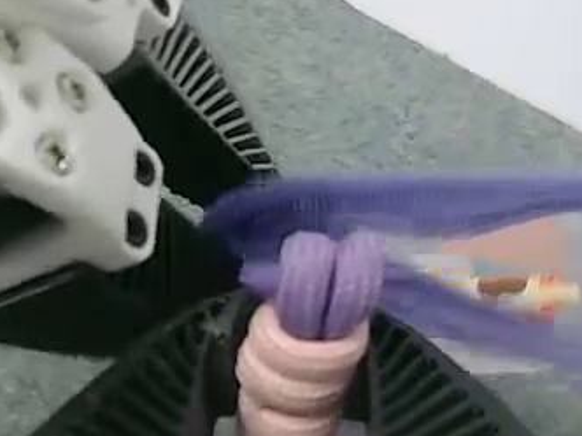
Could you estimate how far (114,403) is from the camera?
10.0 centimetres

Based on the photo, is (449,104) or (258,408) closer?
(258,408)

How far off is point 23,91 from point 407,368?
0.204 feet

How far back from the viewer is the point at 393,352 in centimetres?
11.4

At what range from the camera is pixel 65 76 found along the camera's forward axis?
10.6cm

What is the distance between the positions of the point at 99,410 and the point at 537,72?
0.47 m

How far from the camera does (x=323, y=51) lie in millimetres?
520

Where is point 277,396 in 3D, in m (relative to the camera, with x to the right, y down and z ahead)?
(-0.002, 0.023, 0.107)

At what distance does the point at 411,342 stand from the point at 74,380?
8.80 inches

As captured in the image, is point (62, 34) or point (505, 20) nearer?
point (62, 34)

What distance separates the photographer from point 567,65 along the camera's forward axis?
50.1 centimetres

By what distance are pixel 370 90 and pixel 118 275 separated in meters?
0.39

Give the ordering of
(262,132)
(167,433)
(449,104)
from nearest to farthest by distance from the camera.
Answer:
(167,433) → (262,132) → (449,104)

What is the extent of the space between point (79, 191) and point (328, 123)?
36.9 centimetres

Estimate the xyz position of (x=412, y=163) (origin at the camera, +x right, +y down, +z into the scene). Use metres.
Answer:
(0.070, -0.031, 0.451)

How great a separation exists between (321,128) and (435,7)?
5.89 inches

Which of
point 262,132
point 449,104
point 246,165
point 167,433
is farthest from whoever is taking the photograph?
point 449,104

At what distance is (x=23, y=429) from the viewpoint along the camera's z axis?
294 mm

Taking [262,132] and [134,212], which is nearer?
[134,212]

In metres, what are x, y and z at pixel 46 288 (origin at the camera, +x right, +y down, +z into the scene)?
(-0.035, 0.010, 0.117)

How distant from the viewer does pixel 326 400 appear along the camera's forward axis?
0.11 metres

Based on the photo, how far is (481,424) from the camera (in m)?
0.10

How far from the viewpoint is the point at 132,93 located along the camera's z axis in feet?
0.45
